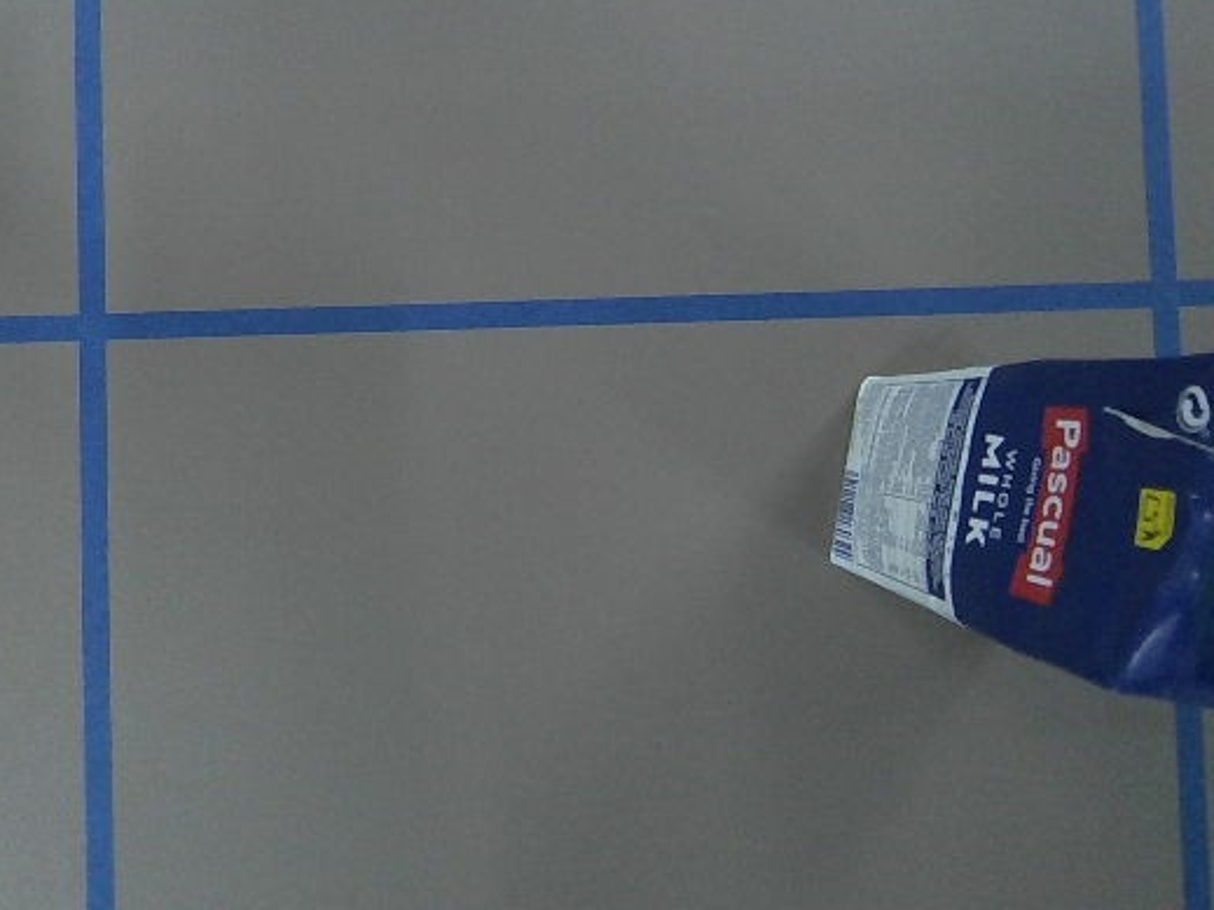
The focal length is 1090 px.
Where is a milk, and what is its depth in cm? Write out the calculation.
Pixel: (1053, 525)
Edges: (1040, 361), (1040, 660)
Size in pixels = 660 - 361 = 299 px
Actual size ≈ 7.5 cm
Distance = focal length · actual size / size in pixels = 1090 · 7.5 / 299 = 27.3 cm
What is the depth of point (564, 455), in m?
0.407
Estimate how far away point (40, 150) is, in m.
0.411
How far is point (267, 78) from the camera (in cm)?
41.2
